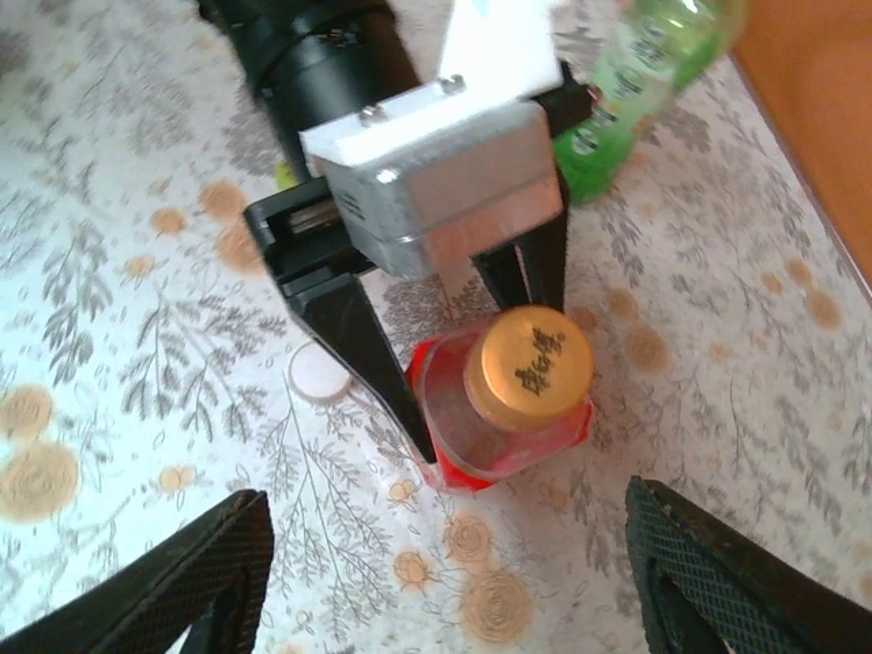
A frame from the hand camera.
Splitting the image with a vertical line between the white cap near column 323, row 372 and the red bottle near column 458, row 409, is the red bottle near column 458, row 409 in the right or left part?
right
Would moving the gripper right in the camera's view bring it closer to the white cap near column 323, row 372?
no
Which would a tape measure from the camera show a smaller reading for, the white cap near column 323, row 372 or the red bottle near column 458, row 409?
the red bottle
